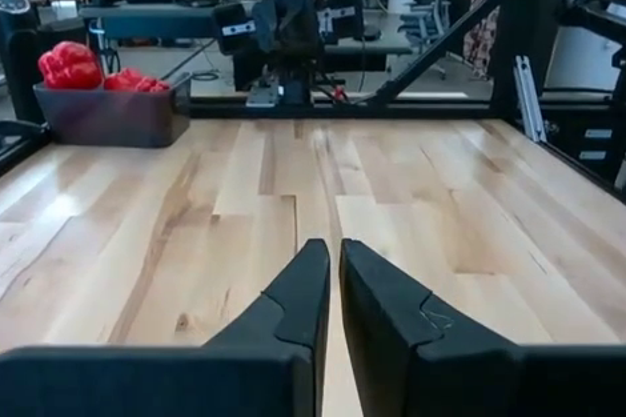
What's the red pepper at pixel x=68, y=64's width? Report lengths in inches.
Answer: About 3 inches, judging by the image.
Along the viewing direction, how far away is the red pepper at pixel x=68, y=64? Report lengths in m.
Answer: Roughly 0.58 meters.
